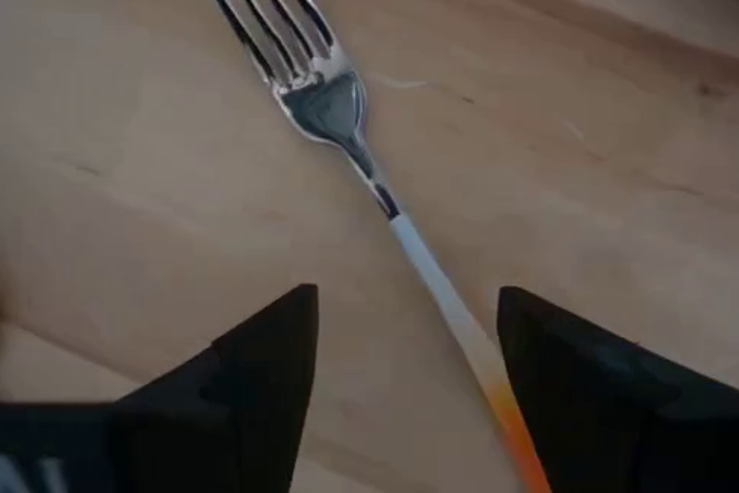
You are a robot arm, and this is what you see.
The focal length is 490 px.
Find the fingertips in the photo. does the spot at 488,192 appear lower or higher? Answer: Higher
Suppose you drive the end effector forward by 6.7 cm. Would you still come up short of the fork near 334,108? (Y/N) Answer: N
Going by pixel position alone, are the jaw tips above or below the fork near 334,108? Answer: Below
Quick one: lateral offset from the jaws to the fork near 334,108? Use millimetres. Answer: Left: 19 mm
